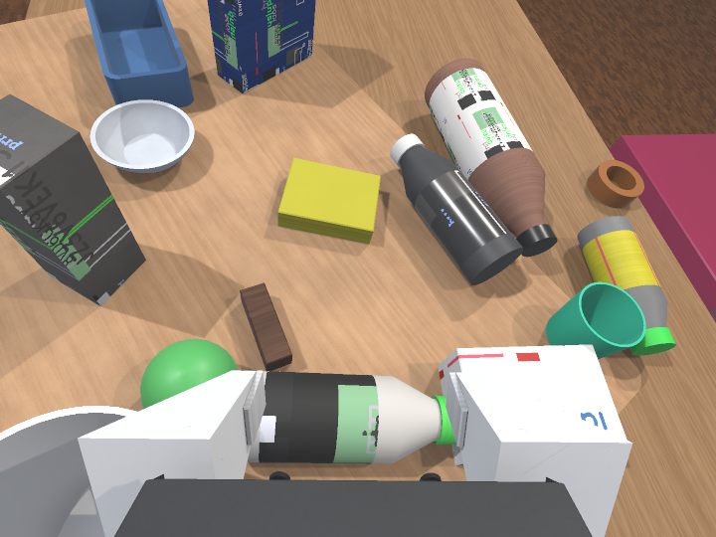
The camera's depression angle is 59 degrees.
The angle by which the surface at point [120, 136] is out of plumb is 43 degrees.
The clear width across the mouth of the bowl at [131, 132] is 0.073 m.
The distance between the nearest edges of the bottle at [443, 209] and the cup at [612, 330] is 0.051 m.
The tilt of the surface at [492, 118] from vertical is 78 degrees.
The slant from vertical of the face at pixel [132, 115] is 34 degrees.
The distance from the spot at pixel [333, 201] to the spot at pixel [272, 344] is 0.134 m.
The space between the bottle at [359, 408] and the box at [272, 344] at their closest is 0.008 m.
